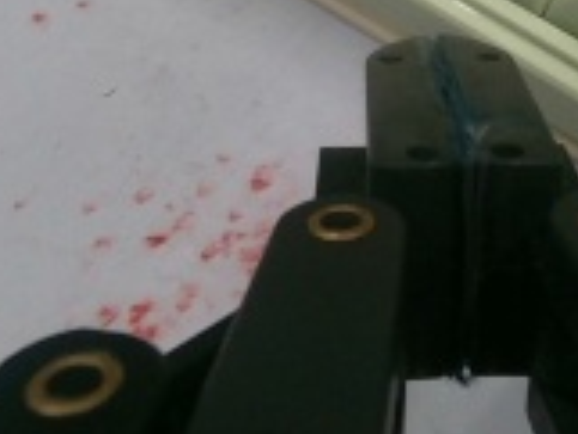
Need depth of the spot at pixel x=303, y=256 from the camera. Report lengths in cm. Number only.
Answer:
7.5
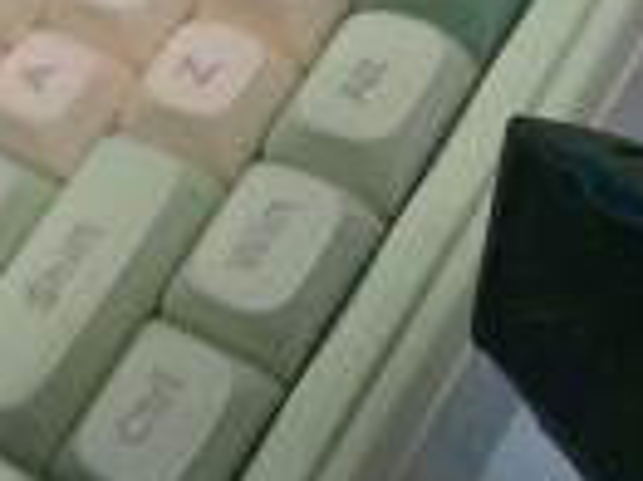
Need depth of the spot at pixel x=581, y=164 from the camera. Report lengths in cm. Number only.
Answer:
9.9
